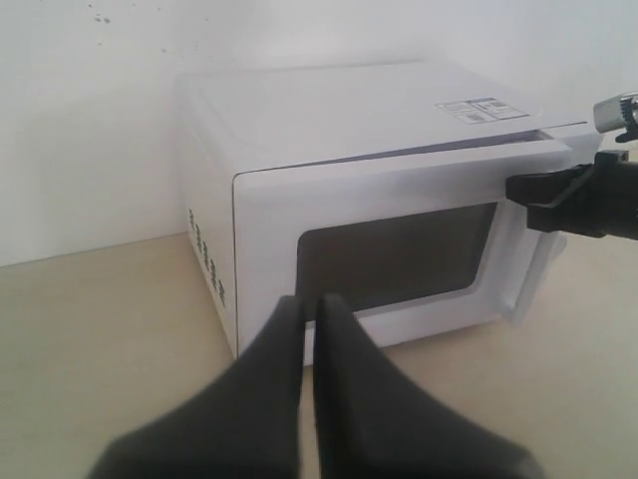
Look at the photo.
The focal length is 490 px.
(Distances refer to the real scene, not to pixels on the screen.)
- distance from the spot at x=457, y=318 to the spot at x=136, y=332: 39.5 cm
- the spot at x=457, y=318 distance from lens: 61.9 cm
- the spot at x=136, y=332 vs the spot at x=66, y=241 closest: the spot at x=136, y=332
